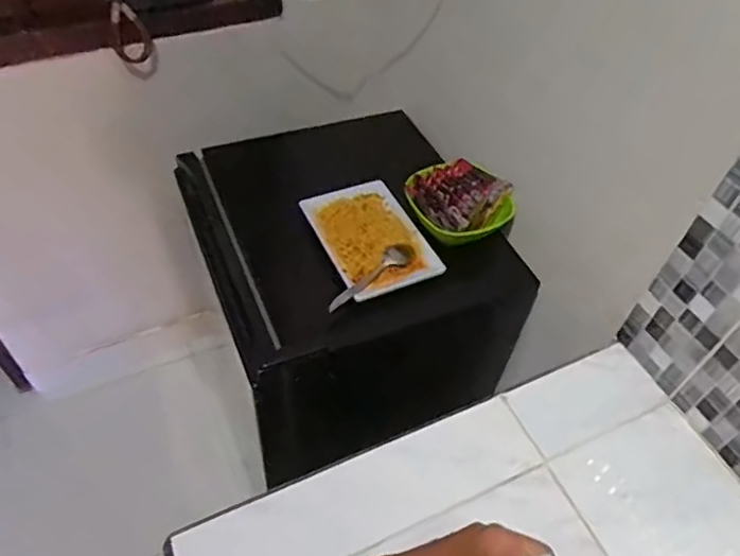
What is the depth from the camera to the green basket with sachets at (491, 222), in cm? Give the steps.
Opposite edges: (409, 176), (505, 225)
True span across the line of sight ≈ 16.5 cm
Span in pixels = sqrt((505 - 409)^2 + (225 - 176)^2) = 108 px
Focal length ≈ 590 px
Depth = focal length * true span / span in pixels = 590 * 16.5 / 108 = 90.1 cm
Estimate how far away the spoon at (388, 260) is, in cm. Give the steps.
Opposite edges: (329, 305), (414, 251)
True span across the line of sight ≈ 14.2 cm
Span in pixels = sqrt((414 - 329)^2 + (305 - 251)^2) = 101 px
Depth = focal length * true span / span in pixels = 590 * 14.2 / 101 = 83.0 cm
